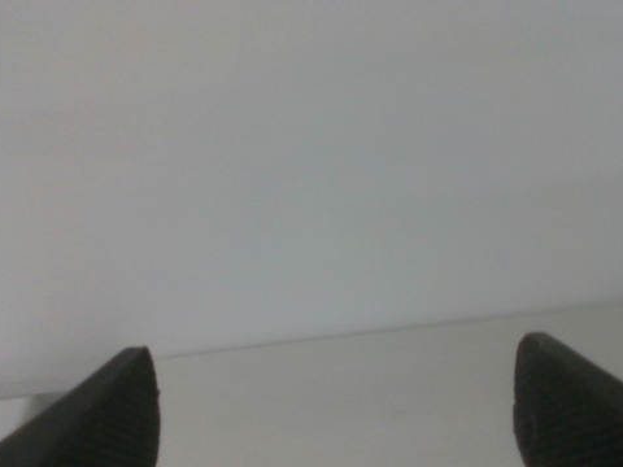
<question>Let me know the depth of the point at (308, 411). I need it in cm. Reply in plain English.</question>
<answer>Relative to the camera, the point at (308, 411) sits at a depth of 59.8 cm.</answer>
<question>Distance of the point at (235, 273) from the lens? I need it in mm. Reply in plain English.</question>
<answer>The point at (235, 273) sits 644 mm from the camera.</answer>
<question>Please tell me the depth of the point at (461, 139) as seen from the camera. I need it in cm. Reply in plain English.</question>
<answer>The estimated depth of the point at (461, 139) from the camera is 59.2 cm.</answer>
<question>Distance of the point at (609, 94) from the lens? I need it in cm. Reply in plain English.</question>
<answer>The camera is separated from the point at (609, 94) by 57.8 cm.</answer>
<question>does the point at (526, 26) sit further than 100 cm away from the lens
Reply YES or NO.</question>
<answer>NO</answer>
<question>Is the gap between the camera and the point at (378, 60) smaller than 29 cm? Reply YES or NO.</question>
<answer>NO</answer>
